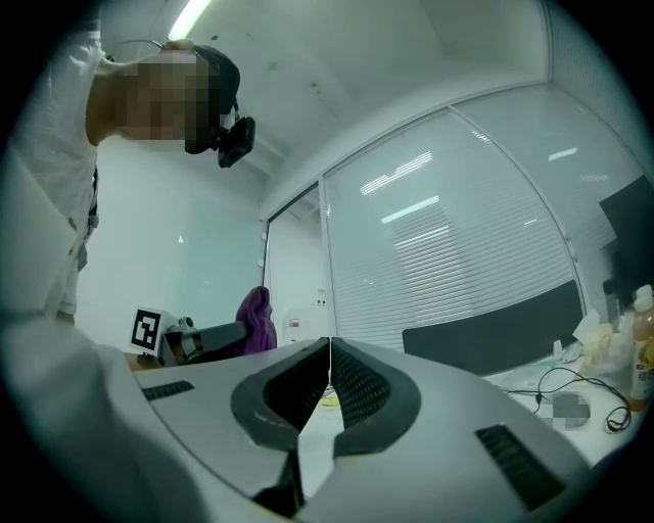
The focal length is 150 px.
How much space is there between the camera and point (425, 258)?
2.235ft

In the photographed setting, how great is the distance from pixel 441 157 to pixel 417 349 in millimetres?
1088

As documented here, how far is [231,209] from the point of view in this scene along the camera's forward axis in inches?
63.82

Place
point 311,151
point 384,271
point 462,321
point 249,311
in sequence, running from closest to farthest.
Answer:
1. point 249,311
2. point 462,321
3. point 384,271
4. point 311,151

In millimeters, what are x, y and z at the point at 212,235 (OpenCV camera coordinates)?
(-1228, -267, 1381)

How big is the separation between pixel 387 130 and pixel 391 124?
86mm

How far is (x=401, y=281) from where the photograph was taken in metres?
0.727

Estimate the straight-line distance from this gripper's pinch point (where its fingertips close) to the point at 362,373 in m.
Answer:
0.042

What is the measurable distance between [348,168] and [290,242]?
1304 millimetres

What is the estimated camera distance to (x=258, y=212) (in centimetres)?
198.1

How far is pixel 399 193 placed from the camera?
86.6 centimetres

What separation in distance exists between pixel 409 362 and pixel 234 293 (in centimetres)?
165.2

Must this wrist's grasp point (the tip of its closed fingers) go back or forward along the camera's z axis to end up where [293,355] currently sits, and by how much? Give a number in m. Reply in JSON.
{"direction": "back", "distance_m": 0.021}

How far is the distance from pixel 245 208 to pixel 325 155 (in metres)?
1.204

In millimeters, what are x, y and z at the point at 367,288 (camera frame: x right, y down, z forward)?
(212, 154, 830)

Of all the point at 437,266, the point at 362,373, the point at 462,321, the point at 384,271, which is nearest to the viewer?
the point at 362,373

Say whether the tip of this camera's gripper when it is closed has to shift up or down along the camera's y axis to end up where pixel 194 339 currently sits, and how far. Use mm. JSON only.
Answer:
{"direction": "down", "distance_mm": 54}

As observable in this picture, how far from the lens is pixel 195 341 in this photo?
0.510 ft

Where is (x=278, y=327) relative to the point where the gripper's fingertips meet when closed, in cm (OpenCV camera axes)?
(-61.5, 76.7, 165.3)

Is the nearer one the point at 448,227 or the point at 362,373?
the point at 362,373

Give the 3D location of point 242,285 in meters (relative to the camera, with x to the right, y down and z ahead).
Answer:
(-0.889, 0.254, 1.455)

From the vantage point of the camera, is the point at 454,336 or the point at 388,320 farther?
the point at 388,320

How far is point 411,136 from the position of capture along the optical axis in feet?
2.987

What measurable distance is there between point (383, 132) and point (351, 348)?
1544 mm

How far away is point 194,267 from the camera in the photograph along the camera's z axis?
3.874 feet

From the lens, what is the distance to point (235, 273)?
144.6cm

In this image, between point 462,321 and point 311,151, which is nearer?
point 462,321
